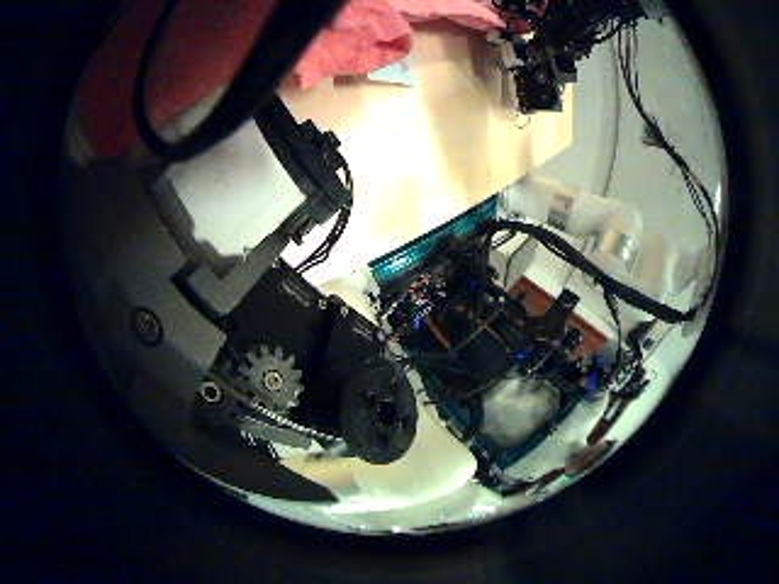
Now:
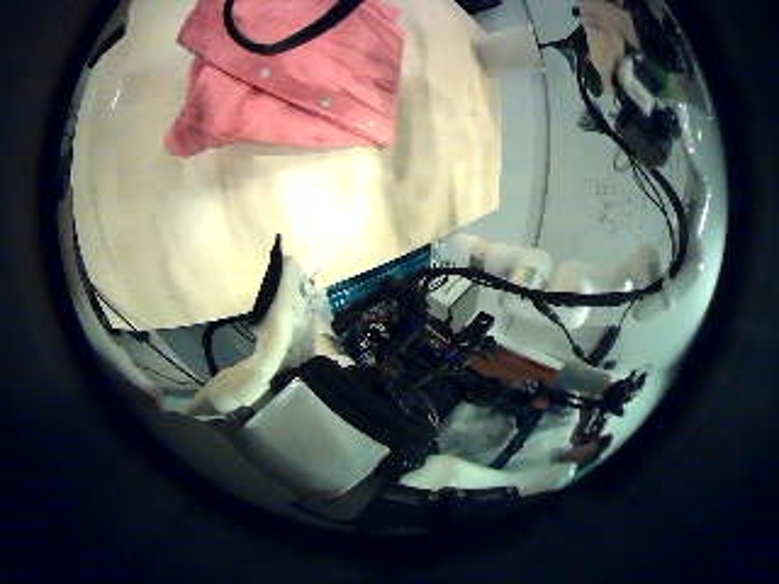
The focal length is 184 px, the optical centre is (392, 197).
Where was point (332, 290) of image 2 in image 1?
[376, 260]
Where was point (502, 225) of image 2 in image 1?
[570, 166]
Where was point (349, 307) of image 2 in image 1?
[399, 275]
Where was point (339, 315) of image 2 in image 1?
[386, 286]
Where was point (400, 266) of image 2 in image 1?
[464, 220]
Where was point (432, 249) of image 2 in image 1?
[499, 198]
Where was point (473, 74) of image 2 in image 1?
out of view
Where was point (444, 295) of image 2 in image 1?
[503, 244]
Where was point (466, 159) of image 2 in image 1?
hidden
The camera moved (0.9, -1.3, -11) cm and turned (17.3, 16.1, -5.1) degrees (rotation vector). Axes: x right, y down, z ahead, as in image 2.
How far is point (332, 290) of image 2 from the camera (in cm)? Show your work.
Match in image 1: (376, 260)
Lens distortion: too large to triangulate
Depth ≈ 34.2 cm
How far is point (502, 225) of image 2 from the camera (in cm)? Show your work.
Match in image 1: (570, 166)
Lens distortion: too large to triangulate
Depth ≈ 113.7 cm
